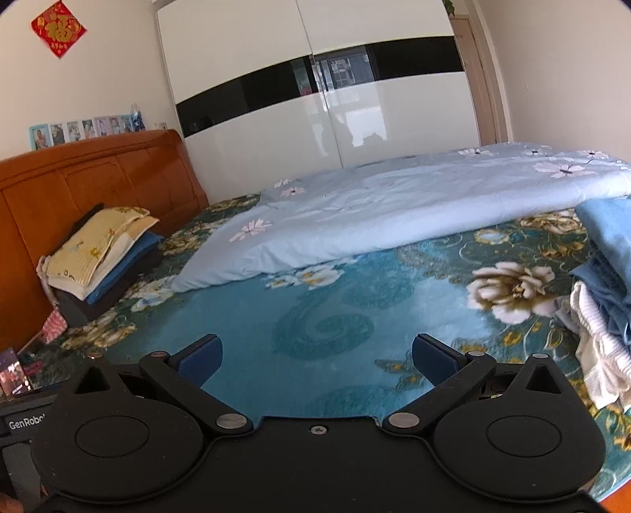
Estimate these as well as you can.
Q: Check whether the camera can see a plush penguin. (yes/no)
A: No.
Q: distance camera point [263, 238]
A: Maybe 26.2 inches.
Q: Depth comparison between point [412, 304] and point [165, 161]: which is farther?
A: The more distant is point [165, 161].
Q: Locate a pale blue quilt and estimate the distance from the camera (inches). It may not be in the frame, in which case answer "unknown".
A: [394, 205], 26.4 inches
